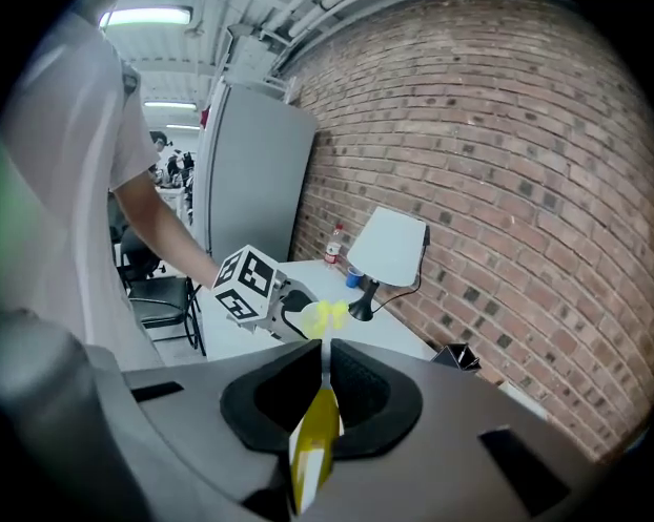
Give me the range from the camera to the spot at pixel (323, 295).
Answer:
Around 59.5 centimeters.
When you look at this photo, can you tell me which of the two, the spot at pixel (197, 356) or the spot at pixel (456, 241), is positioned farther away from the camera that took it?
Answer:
The spot at pixel (197, 356).
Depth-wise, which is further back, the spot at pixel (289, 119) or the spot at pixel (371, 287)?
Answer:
The spot at pixel (289, 119).
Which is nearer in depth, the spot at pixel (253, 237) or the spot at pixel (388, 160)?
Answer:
The spot at pixel (388, 160).
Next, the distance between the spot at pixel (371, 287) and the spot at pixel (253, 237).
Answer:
Around 70.1 centimeters.
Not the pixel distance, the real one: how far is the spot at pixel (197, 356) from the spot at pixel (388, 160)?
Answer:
Around 154.7 centimeters.
